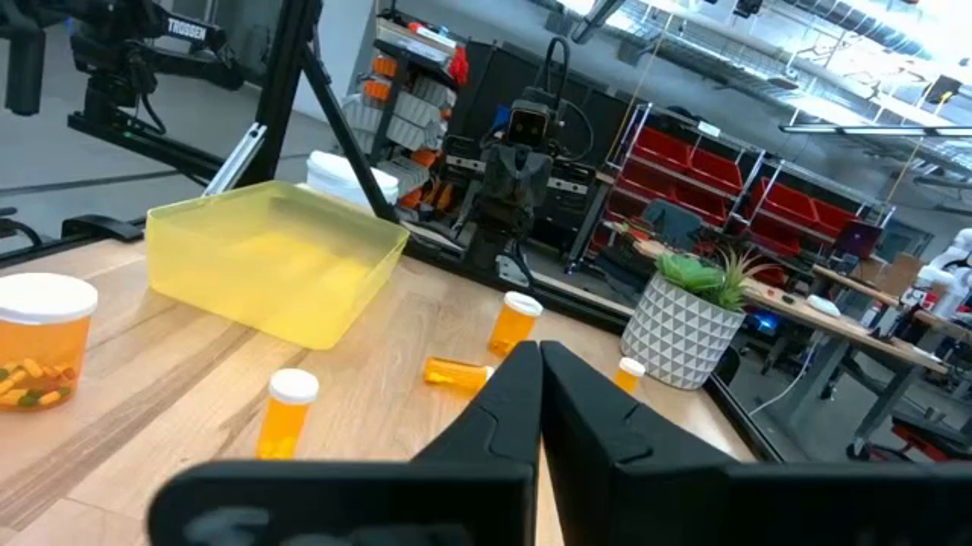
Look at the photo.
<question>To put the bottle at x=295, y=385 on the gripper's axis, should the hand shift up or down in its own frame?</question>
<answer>down</answer>
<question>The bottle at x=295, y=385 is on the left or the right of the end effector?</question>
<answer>left</answer>
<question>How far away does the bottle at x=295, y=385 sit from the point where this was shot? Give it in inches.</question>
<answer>11.0 in</answer>
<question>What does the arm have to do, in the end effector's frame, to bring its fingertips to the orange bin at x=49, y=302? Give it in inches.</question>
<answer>left by 9.6 in, down by 1.9 in, forward by 5.5 in</answer>
